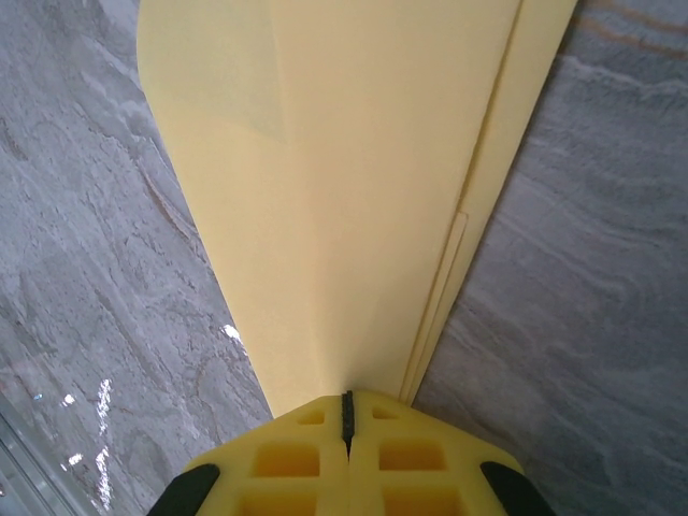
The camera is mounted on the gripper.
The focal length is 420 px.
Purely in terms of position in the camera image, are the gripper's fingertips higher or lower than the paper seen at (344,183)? Lower.
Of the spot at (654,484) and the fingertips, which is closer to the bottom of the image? The spot at (654,484).
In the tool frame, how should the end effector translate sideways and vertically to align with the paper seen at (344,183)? Left 1 mm, up 51 mm.
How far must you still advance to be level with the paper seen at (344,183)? 6 mm.
